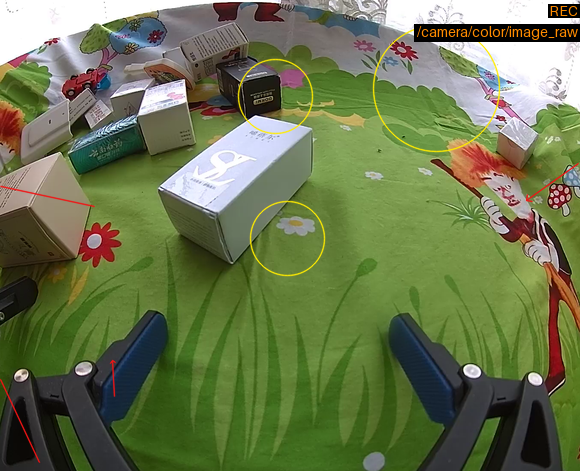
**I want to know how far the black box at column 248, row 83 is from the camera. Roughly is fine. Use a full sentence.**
Along the camera's viewing axis, the black box at column 248, row 83 is 0.20 meters out.

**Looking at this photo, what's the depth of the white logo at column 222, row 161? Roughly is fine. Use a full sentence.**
The white logo at column 222, row 161 lies at roughly 0.13 meters from the camera.

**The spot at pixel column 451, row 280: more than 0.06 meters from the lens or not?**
yes

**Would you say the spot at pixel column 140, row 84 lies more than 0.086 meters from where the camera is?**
yes

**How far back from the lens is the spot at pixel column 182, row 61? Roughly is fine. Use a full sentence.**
From the lens, the spot at pixel column 182, row 61 is about 0.24 meters away.

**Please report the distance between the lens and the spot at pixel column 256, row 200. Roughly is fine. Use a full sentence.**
Looking through the camera, the spot at pixel column 256, row 200 is about 0.12 meters away.

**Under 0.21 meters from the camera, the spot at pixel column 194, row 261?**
yes

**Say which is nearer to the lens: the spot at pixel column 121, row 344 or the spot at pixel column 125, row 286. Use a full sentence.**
Comparing the spot at pixel column 121, row 344 with the spot at pixel column 125, row 286, the nearer to the camera is the spot at pixel column 121, row 344.

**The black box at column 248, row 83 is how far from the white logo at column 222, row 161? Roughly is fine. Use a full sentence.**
The white logo at column 222, row 161 and the black box at column 248, row 83 sit about 0.12 meters from each other.

